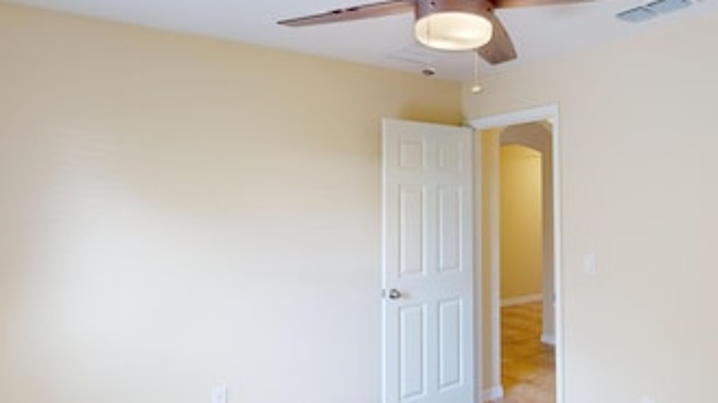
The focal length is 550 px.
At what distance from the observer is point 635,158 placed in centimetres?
276

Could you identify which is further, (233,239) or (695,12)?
(233,239)

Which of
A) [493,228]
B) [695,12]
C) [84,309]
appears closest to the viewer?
[695,12]

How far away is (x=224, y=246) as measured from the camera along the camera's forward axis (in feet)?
10.3

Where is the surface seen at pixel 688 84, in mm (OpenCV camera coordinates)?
(1628, -576, 2505)

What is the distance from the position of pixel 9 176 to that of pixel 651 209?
10.0 feet

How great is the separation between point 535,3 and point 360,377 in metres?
2.66

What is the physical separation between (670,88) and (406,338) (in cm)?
216

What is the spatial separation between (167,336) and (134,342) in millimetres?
152

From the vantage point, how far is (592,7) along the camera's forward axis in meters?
2.37

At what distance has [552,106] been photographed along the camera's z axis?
10.6 feet

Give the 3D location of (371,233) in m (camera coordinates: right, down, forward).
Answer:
(0.11, 0.20, 3.61)

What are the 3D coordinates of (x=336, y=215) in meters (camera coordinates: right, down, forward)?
(-0.11, 0.08, 3.49)

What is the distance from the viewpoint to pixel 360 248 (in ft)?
11.7

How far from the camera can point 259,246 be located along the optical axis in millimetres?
3252

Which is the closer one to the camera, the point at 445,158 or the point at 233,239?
the point at 233,239

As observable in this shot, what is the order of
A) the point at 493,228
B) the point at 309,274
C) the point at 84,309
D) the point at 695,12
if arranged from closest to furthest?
the point at 695,12 → the point at 84,309 → the point at 309,274 → the point at 493,228

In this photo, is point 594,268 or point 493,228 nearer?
point 594,268

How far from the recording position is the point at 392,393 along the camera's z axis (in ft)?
11.5

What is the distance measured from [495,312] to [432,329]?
0.73 m

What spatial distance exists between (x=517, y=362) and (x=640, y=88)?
3171 mm

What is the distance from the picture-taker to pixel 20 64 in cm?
267

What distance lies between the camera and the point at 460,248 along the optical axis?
12.6 ft
